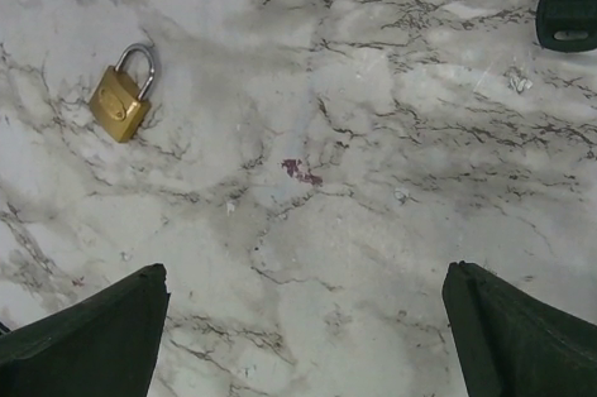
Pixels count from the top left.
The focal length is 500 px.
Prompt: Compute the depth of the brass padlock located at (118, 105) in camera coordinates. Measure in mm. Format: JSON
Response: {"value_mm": 296}

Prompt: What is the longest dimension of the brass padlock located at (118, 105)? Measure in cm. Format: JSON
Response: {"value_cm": 5.7}

